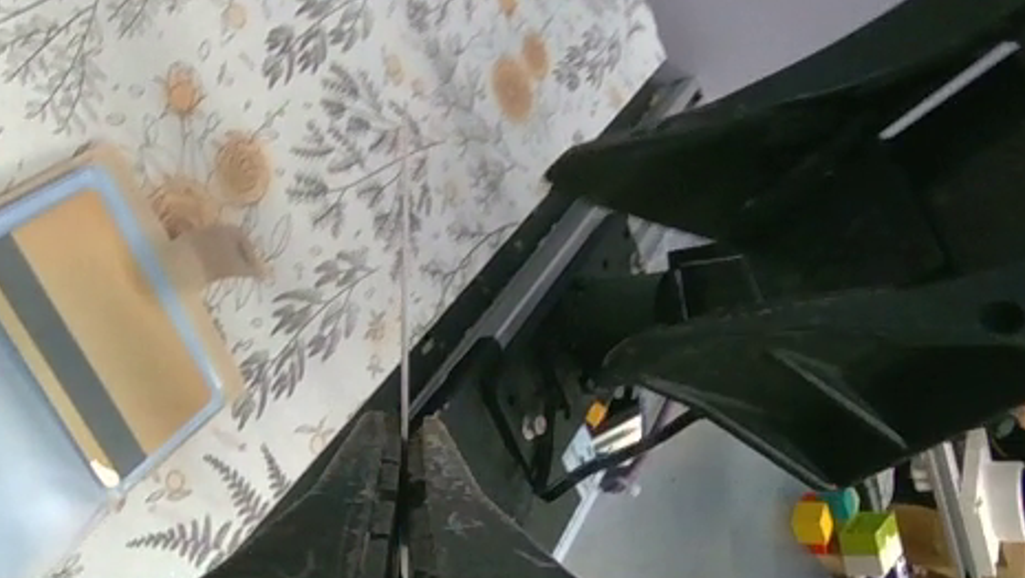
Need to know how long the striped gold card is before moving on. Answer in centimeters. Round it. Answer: 8
